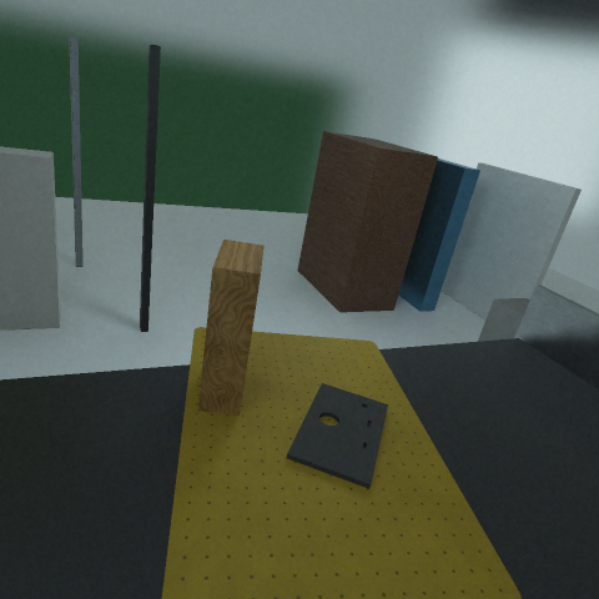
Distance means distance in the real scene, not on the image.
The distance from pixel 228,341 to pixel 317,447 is 208 mm.
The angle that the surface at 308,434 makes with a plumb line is 90°.
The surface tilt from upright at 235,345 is 0°.
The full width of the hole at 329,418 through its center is 34 mm.
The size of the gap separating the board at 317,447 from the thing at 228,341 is 98 mm.
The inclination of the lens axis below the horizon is 24°.
